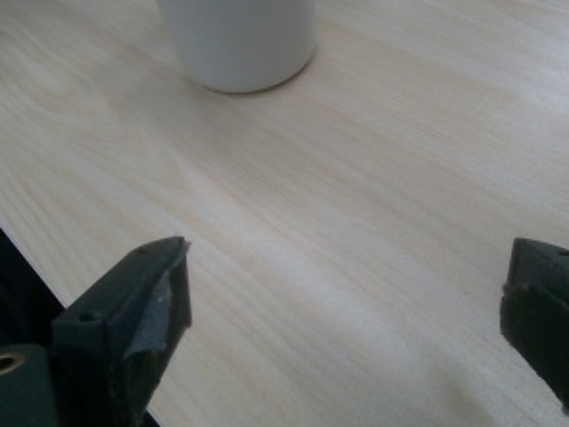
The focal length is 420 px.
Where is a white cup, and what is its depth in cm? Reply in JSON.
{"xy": [243, 39], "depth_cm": 17.8}
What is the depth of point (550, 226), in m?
0.149
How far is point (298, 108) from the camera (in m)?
0.193
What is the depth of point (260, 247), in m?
0.154
